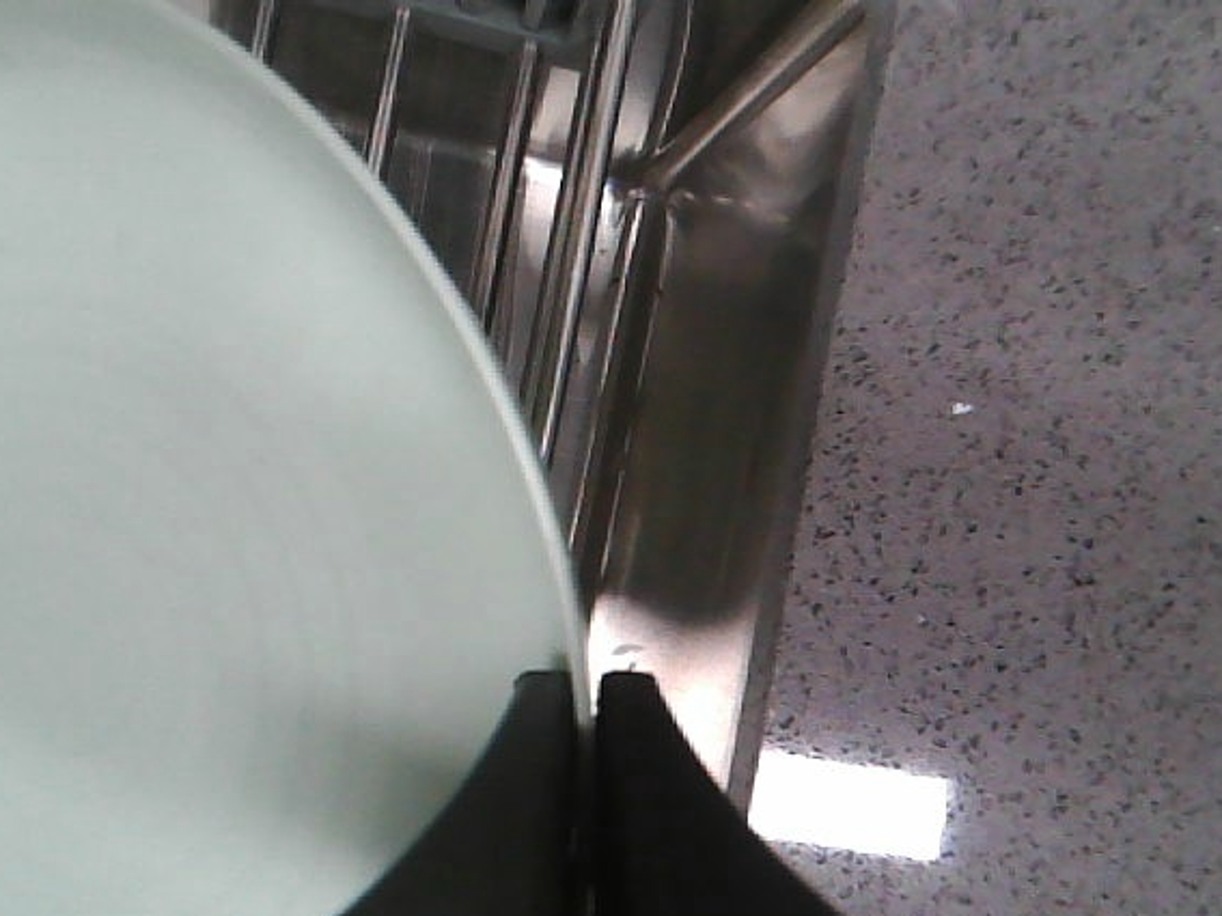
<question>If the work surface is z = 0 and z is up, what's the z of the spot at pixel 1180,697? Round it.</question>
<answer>0 cm</answer>
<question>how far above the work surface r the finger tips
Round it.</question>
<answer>11 cm</answer>
